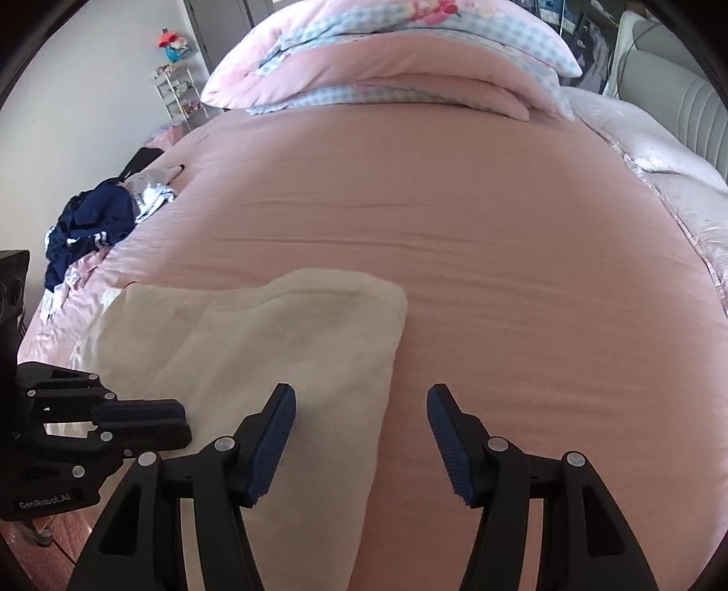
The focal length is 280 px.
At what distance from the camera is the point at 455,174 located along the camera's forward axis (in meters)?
0.284

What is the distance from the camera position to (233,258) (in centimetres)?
25.7

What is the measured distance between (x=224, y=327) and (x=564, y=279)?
26.1cm

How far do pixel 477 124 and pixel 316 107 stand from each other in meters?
0.449

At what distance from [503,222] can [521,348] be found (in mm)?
129

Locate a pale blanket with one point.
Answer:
[659,181]

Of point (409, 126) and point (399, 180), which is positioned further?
point (409, 126)

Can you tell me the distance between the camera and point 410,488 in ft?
0.413

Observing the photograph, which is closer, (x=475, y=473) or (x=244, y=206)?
(x=475, y=473)

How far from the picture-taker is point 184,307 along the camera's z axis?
20.8 cm

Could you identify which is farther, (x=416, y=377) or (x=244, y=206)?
(x=244, y=206)

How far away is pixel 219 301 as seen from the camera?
203 millimetres

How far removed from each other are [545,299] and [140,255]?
1.645ft

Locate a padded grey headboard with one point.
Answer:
[696,118]

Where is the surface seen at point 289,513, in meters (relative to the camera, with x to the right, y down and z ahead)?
(-0.039, 0.106, 0.119)

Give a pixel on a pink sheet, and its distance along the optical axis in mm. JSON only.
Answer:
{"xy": [500, 237], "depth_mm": 217}

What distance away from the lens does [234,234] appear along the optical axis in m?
0.283

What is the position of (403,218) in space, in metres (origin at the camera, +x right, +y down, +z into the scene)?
(0.037, -0.088, 0.247)

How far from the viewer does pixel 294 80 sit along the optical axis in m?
0.472

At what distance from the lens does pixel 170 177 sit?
0.477 metres
